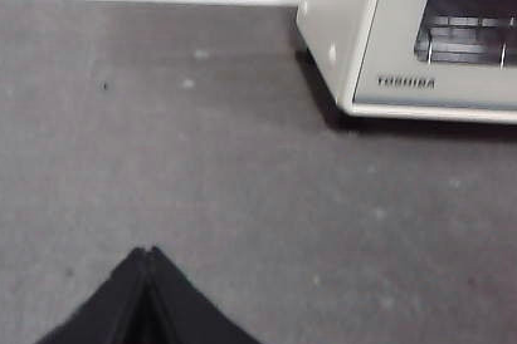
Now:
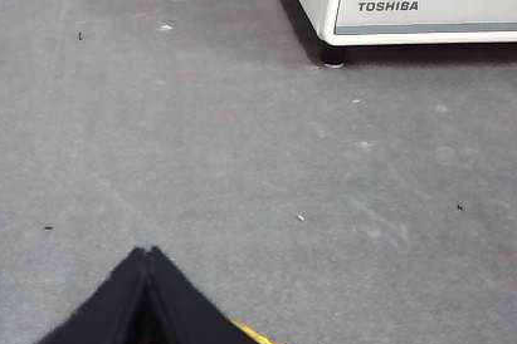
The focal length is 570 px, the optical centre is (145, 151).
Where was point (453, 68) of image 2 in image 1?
[466, 144]
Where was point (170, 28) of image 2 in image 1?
[192, 85]
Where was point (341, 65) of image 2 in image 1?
[357, 134]
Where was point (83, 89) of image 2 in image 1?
[107, 138]
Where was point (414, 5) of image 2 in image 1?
[431, 83]
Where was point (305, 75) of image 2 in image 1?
[322, 141]
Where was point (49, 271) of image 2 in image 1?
hidden
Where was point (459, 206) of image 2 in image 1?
[470, 281]
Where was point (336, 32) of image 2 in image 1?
[355, 102]
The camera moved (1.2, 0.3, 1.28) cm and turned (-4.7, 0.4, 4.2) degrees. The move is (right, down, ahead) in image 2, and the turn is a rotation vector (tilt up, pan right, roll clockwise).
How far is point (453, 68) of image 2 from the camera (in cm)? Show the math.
Match in image 1: (466, 144)
Lens distortion: small
Corrected for the turn = (466, 144) rotated by (4.7, -0.4, -4.2) degrees = (460, 74)
Parallax in x = 460 − 453 = 7 px, too small to triangulate
Estimated depth ≈ 43.2 cm
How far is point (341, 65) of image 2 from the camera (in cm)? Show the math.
Match in image 1: (357, 134)
Lens distortion: small
Corrected for the turn = (357, 134) rotated by (4.7, -0.4, -4.2) degrees = (350, 72)
Parallax in x = 350 − 341 = 9 px, too small to triangulate
Estimated depth ≈ 44.2 cm
